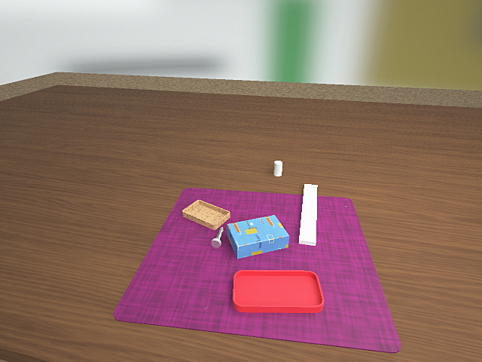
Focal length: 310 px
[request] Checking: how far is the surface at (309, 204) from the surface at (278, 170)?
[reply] 12.6 centimeters
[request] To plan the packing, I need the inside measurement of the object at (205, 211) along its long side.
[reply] 6.8 centimeters
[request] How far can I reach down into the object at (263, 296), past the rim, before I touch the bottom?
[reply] 0.8 centimeters
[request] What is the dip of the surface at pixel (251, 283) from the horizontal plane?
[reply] 0°
